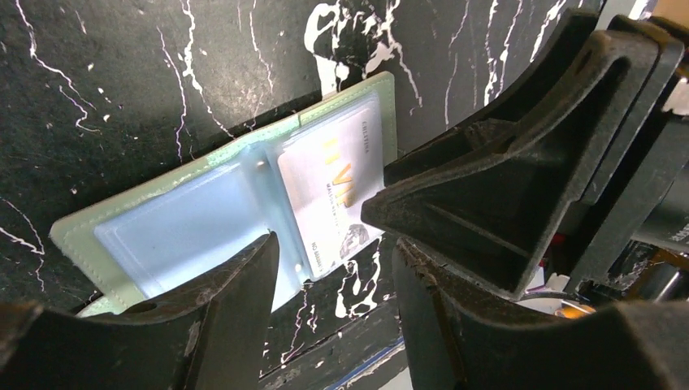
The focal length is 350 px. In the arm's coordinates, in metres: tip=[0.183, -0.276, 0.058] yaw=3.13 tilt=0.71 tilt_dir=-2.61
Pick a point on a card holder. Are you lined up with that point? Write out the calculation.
Card holder: at (285, 182)
Going straight down, the gripper lands at: (291, 204)
Offset right in the image ~ -0.002 m
Offset up in the image ~ 0.013 m
Image right, in the arm's axes = (cos(yaw), sin(yaw)) = (cos(3.13), sin(3.13)) = (-1.000, 0.012)
Image up, in the arm's axes = (-sin(yaw), cos(yaw)) = (-0.012, -1.000)
Move = offset right * image right + offset up * image up = -0.002 * (-1.000, 0.012) + 0.013 * (-0.012, -1.000) = (0.002, -0.013) m
Goal = tip + move = (0.183, -0.276) + (0.002, -0.013) = (0.185, -0.289) m
Length of the move = sqrt(0.002**2 + (-0.013)**2) = 0.013 m
Lined up (within 0.02 m)? 0.013 < 0.02, so yes
